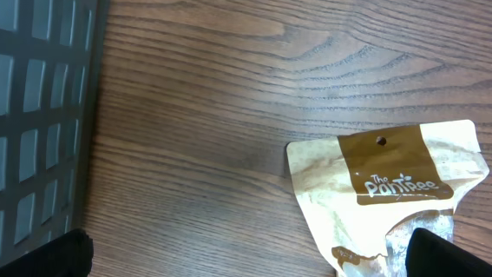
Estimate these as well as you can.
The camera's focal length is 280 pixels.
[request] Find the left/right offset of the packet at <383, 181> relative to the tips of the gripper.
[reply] right by 107 mm
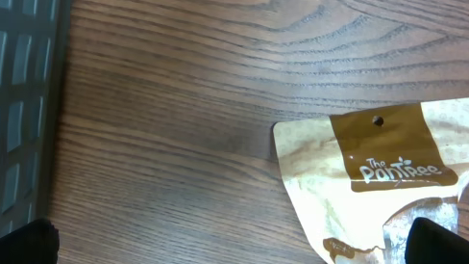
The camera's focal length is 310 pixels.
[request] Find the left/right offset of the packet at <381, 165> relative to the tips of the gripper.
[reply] right by 107 mm
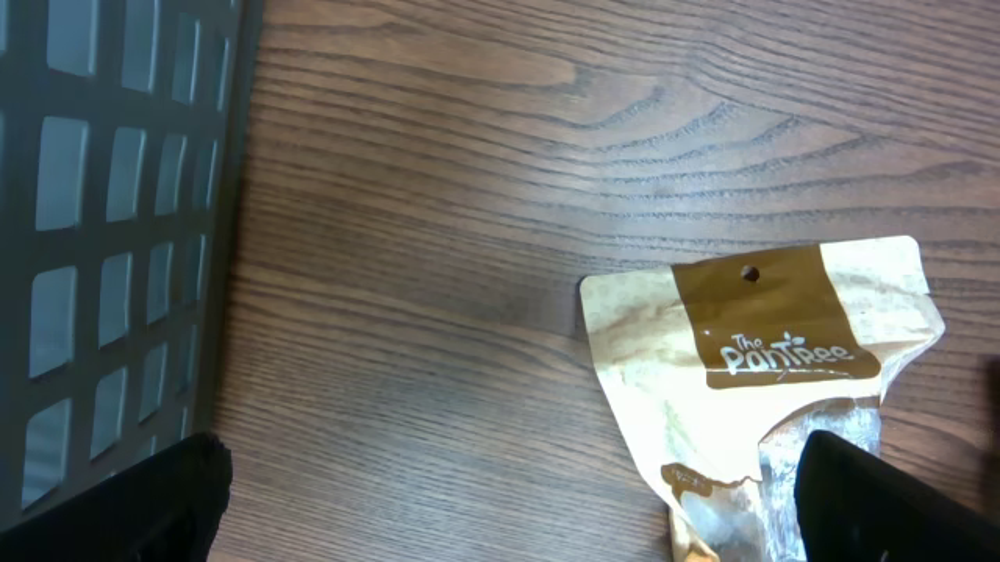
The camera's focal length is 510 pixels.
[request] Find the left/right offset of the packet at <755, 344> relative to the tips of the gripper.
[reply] right by 107 mm
